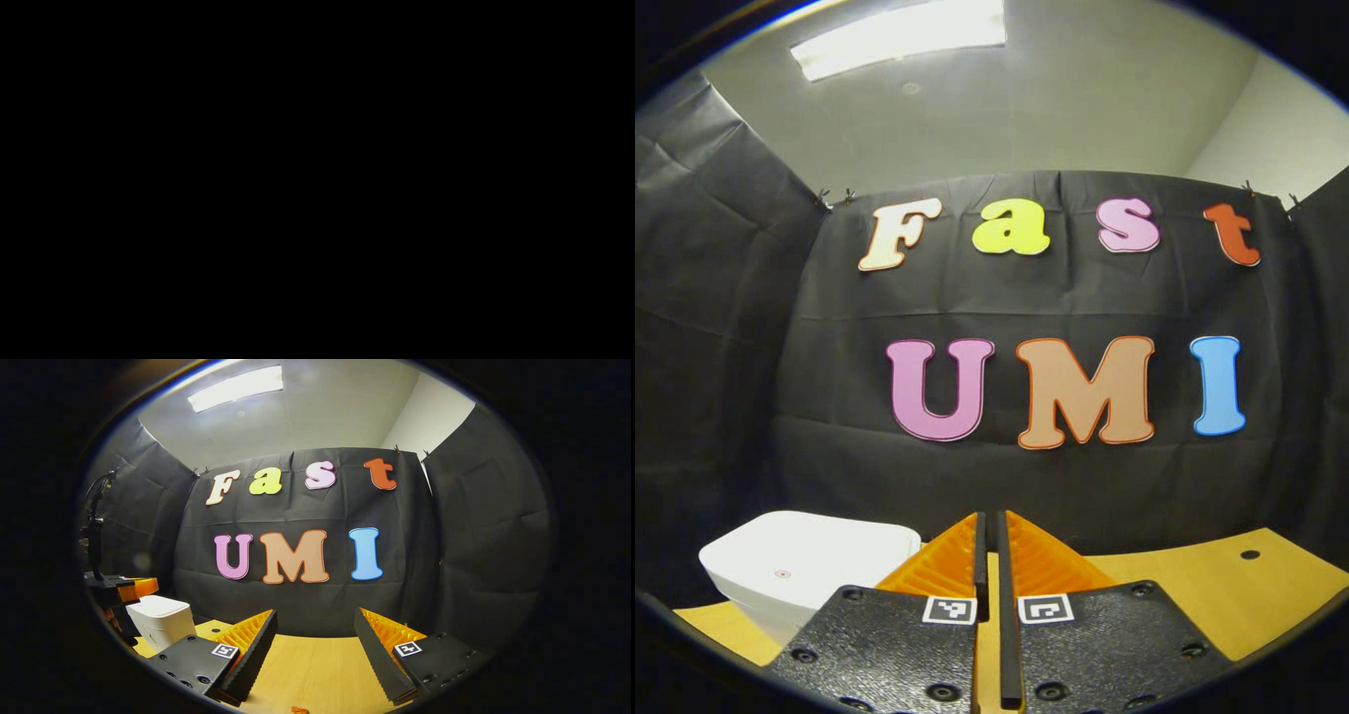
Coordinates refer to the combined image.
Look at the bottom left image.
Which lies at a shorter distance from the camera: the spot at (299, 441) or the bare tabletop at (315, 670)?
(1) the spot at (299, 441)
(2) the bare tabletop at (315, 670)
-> 2
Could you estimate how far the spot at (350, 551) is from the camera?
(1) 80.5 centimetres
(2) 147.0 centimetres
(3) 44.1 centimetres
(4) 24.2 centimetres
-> 1
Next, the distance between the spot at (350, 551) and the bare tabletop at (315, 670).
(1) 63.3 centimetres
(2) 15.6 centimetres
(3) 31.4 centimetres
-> 1
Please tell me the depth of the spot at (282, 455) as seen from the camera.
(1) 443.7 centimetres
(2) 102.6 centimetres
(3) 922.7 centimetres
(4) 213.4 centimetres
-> 2
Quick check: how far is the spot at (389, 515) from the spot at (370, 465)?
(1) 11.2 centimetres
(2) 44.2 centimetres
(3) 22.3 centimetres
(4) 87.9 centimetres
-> 2
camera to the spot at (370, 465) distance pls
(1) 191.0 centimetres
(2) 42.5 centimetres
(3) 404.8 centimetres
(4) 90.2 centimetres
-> 4
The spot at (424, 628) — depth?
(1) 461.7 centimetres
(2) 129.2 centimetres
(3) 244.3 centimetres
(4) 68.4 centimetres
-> 4
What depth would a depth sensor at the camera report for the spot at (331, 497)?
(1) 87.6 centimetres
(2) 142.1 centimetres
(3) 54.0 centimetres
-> 1
